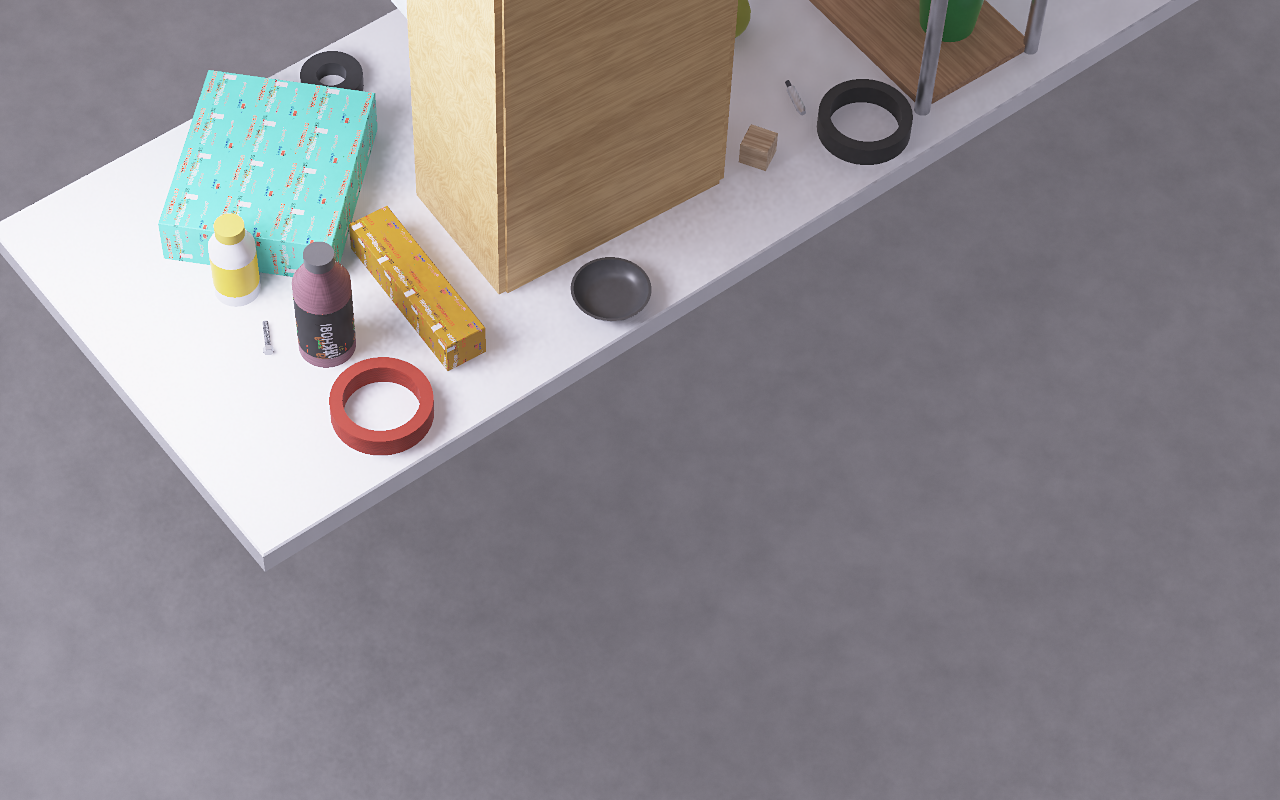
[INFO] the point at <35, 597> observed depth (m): 3.7
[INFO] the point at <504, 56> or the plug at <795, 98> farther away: plug at <795, 98>
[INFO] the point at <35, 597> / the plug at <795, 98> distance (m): 1.2
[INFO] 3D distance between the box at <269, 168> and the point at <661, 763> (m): 1.0
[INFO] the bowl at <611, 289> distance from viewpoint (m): 3.0
